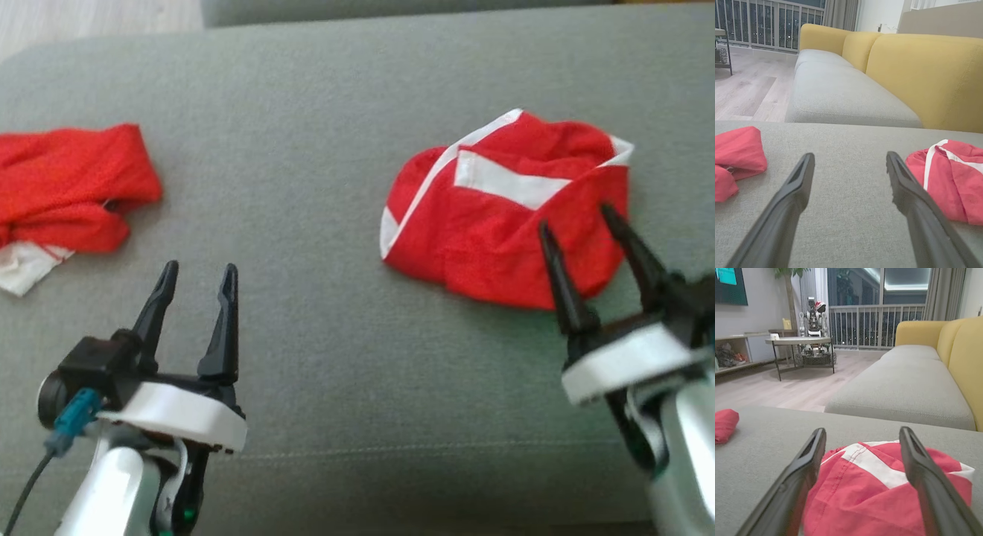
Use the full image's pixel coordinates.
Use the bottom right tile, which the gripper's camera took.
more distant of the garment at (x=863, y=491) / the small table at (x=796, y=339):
the small table
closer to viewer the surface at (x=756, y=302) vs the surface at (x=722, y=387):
the surface at (x=722, y=387)
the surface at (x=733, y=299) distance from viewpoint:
2.23 m
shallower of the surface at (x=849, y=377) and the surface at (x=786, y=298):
the surface at (x=849, y=377)
